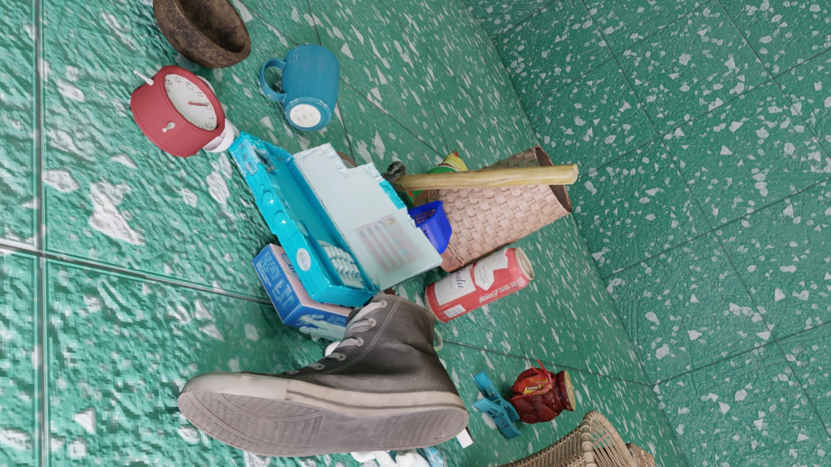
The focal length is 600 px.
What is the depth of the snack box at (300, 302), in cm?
65.6
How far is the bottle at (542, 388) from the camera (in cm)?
104.0
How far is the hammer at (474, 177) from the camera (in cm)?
87.8
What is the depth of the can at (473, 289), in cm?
93.0
